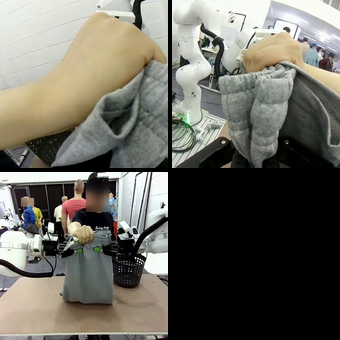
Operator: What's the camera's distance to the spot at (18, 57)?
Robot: 191 centimetres
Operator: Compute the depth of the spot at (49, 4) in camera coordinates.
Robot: 157 centimetres
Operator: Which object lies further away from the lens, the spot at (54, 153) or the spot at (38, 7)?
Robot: the spot at (38, 7)
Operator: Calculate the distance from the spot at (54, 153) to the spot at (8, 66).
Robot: 179 centimetres
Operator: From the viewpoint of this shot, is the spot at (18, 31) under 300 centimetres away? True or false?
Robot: true
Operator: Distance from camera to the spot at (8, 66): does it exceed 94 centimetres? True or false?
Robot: true
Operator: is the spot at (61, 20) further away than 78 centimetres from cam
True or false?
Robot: true
